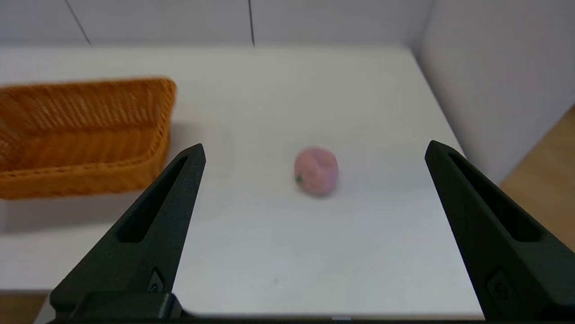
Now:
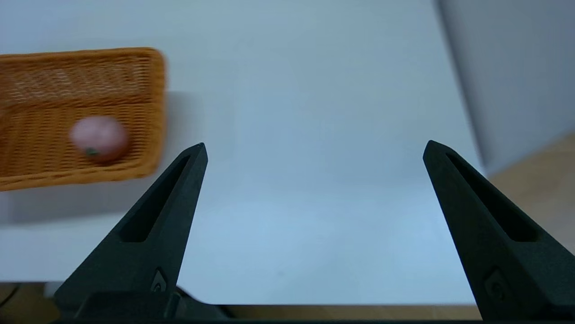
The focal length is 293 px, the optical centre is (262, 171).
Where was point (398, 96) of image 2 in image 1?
[382, 128]
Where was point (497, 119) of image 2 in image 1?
[483, 128]
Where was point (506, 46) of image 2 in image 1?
[466, 68]
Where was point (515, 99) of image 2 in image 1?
[491, 104]
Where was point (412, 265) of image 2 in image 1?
[437, 282]
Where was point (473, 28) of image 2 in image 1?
[435, 66]
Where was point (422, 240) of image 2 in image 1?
[442, 255]
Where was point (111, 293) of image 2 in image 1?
on the gripper
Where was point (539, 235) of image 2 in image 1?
on the gripper
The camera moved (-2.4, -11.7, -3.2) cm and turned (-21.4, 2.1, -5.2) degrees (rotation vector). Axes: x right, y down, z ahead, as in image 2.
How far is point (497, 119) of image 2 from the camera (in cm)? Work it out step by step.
Match in image 1: (483, 128)
Lens distortion: too large to triangulate
Depth ≈ 44.8 cm
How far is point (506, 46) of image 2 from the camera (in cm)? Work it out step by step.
Match in image 1: (466, 68)
Lens distortion: too large to triangulate
Depth ≈ 43.9 cm
